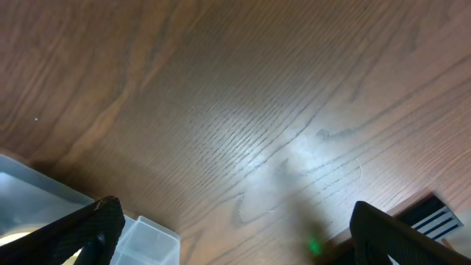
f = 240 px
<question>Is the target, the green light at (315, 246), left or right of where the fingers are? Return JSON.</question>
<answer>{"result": "right"}</answer>
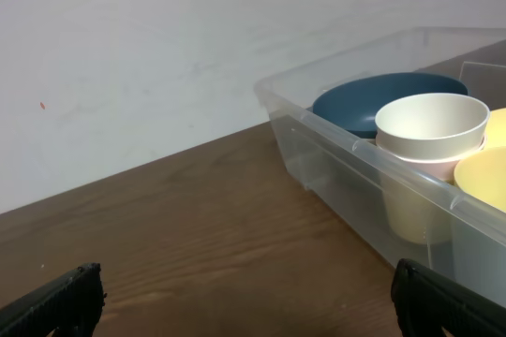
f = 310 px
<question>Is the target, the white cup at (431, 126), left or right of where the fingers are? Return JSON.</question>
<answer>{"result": "right"}</answer>
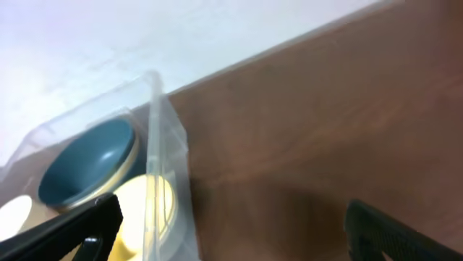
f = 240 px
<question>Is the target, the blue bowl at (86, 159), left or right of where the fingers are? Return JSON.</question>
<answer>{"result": "left"}</answer>
